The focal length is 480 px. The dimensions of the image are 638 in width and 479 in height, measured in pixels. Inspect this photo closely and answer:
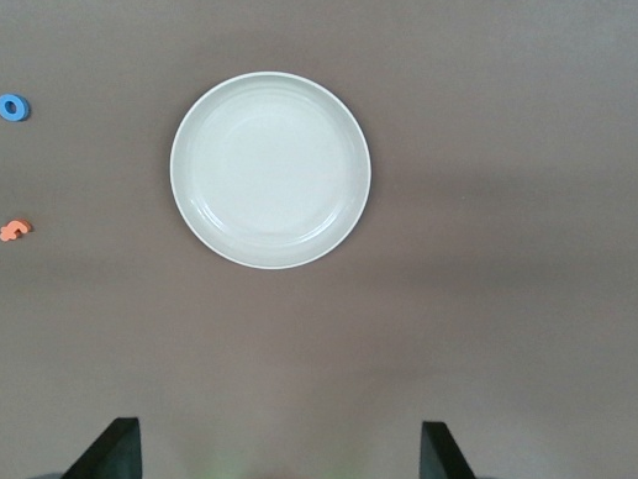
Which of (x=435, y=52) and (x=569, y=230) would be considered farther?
(x=569, y=230)

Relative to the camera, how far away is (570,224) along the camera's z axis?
0.539 m

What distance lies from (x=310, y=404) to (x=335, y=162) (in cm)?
31.2

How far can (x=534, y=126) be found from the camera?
19.65 inches

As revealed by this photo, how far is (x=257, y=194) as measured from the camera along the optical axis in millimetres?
501

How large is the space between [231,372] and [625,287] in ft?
1.605

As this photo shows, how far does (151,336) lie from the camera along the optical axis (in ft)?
1.825

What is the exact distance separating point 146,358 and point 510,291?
442mm

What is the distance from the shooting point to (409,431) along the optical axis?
0.629m

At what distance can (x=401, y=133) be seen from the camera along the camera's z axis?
1.616ft

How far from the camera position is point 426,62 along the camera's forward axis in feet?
1.544

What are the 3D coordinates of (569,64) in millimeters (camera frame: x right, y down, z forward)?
(250, -174, 480)

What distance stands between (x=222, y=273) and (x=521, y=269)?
1.130 feet

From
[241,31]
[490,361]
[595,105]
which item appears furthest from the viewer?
[490,361]

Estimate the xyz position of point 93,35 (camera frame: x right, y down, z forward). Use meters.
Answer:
(-0.208, -0.188, 0.443)

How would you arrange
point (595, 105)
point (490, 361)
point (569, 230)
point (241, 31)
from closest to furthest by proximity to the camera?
point (241, 31) → point (595, 105) → point (569, 230) → point (490, 361)

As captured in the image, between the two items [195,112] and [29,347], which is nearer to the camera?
[195,112]

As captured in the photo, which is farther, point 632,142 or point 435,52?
point 632,142

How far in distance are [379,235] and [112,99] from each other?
0.304 metres

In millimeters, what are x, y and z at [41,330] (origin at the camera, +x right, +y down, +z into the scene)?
(-322, 105, 545)

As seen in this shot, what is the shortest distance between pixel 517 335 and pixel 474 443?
175mm

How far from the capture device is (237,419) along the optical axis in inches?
23.85

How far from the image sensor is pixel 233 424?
23.93 inches
